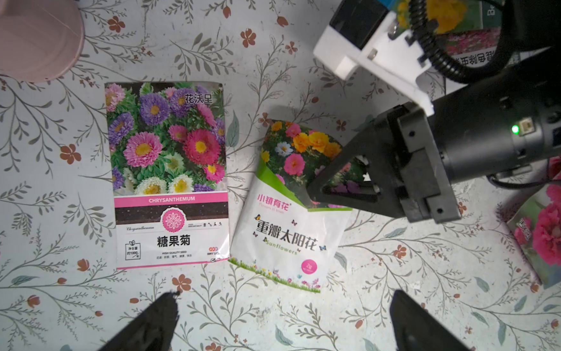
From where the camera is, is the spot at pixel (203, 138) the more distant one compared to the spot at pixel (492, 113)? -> Yes.
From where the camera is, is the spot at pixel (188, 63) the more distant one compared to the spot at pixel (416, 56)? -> Yes.
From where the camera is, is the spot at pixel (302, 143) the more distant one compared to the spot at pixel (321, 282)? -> No.
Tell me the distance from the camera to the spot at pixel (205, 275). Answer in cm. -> 22.8 cm.
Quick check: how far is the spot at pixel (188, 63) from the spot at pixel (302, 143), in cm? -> 13.9 cm.
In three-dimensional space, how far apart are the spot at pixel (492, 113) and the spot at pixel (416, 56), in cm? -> 5.2 cm.
